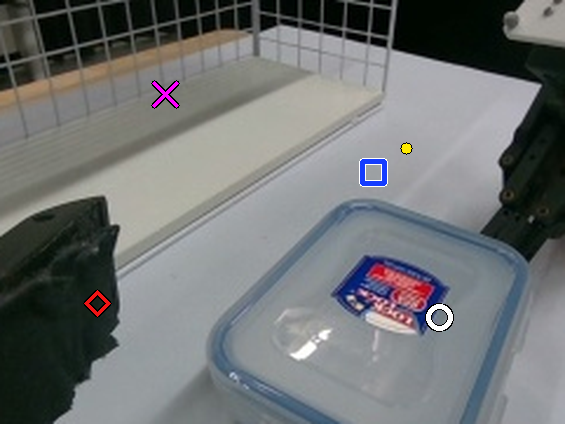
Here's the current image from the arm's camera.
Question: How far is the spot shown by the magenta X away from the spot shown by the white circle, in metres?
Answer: 0.34

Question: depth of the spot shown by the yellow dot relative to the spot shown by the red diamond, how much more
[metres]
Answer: 0.32

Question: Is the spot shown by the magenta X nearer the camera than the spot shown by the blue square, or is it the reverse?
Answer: spot shown by the blue square

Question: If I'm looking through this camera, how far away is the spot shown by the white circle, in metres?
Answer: 0.19

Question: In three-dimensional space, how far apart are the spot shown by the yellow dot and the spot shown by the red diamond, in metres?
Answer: 0.35

